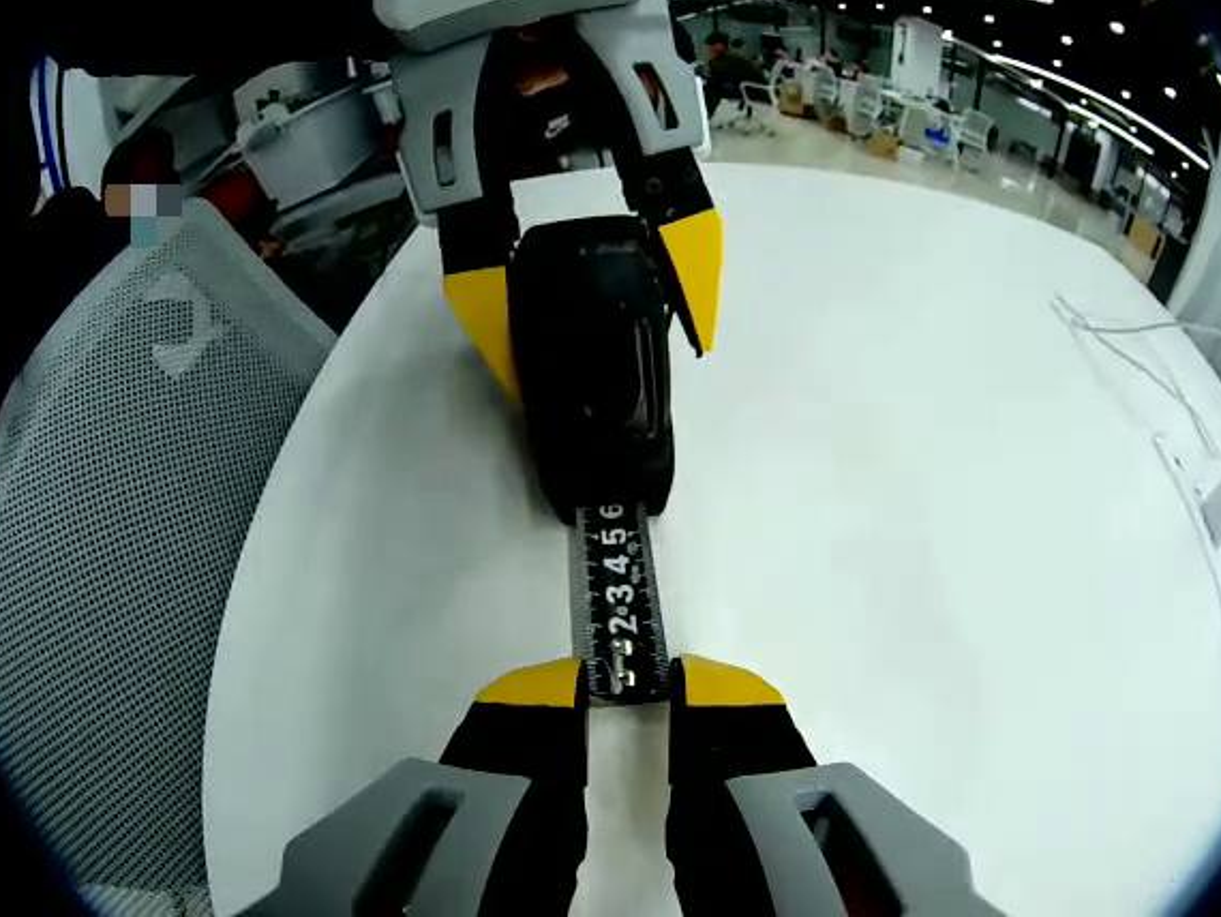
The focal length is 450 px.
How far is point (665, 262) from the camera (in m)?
0.136
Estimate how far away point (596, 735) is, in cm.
10.8
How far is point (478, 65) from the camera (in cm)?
10.3
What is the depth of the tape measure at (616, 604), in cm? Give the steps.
True size ≈ 2.5 cm
Edges: (575, 611), (658, 598)
Apparent size = √((658 − 575)² + (611 − 598)²) = 84 px
Depth = focal length × true size ÷ apparent size = 450 × 2.5 ÷ 84 = 13.4 cm
